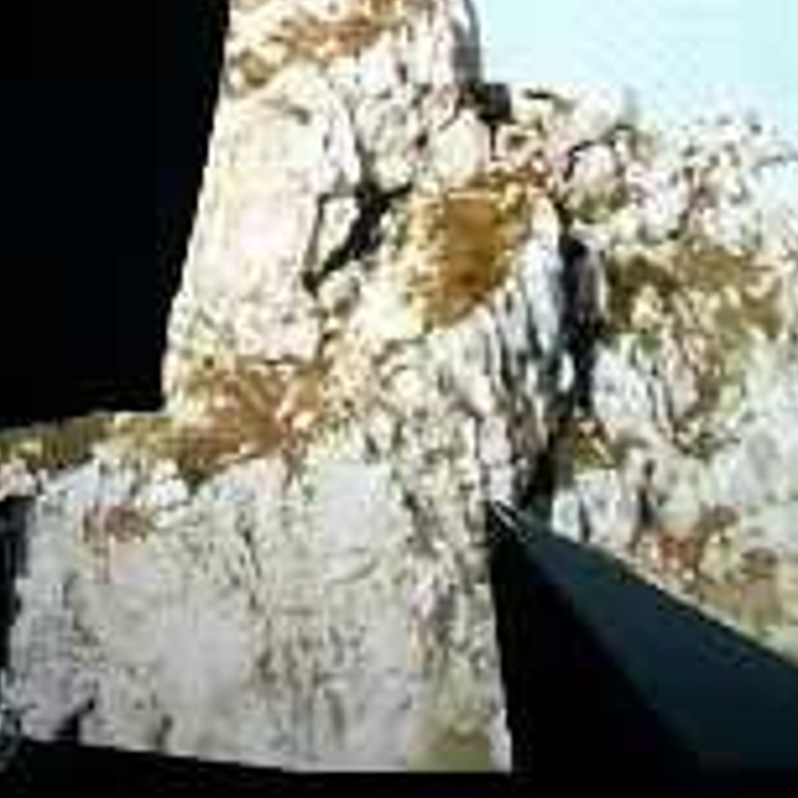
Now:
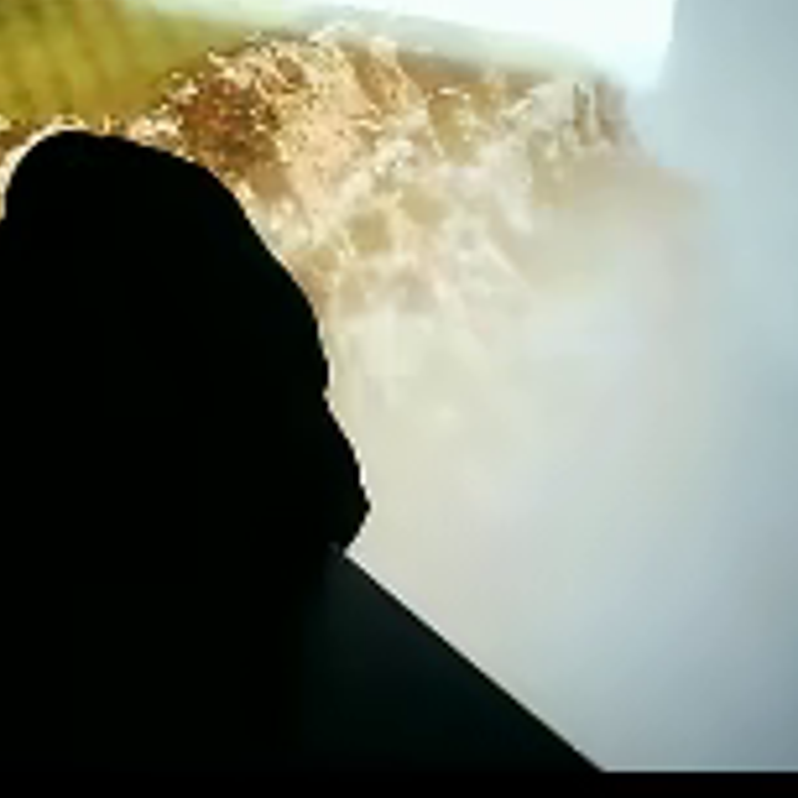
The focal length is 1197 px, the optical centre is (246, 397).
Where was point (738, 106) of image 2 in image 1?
out of view
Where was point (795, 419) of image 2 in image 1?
out of view
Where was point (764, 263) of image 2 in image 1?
out of view
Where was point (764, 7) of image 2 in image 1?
out of view
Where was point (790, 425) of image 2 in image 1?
out of view
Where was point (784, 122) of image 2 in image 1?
out of view
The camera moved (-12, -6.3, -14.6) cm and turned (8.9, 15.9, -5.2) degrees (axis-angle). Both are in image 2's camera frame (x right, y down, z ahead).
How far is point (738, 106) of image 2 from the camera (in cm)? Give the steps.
In image 1: out of view, so can't triangulate
Estimated depth ≈ 43.6 cm
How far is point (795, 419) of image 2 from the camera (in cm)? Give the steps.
In image 1: out of view, so can't triangulate
Estimated depth ≈ 44.6 cm
